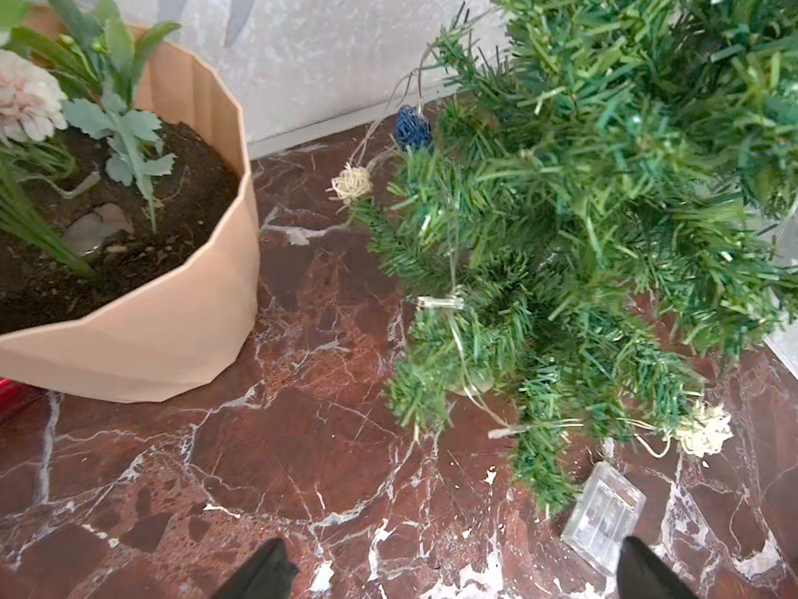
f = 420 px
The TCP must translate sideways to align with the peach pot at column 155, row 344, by 16.5 centimeters left.
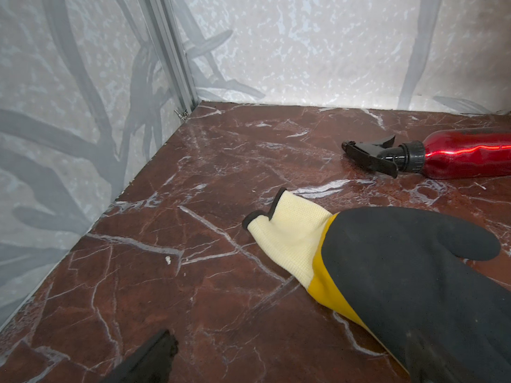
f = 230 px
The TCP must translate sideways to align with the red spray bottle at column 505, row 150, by 21.7 centimeters right.
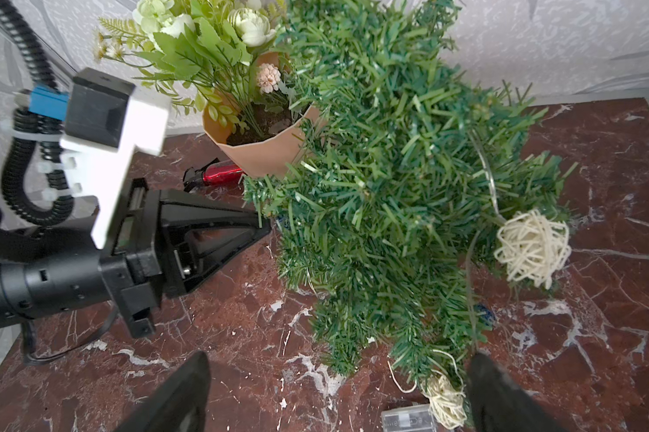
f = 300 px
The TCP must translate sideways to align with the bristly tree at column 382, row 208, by 2.4 centimeters right.
